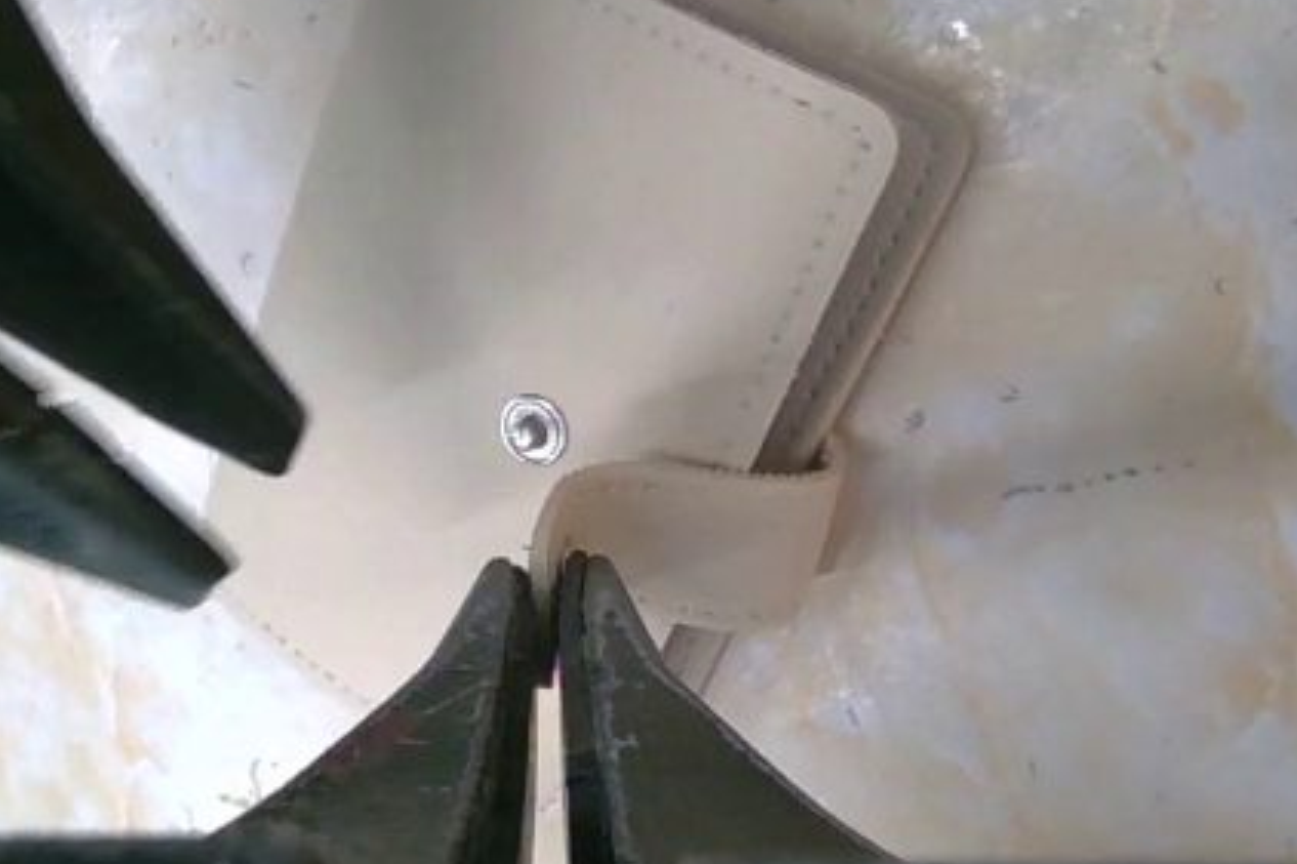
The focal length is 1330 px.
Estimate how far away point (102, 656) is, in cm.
24.0
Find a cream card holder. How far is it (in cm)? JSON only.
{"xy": [613, 210], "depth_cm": 15.2}
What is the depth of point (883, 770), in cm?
17.2
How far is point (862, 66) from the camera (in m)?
0.155
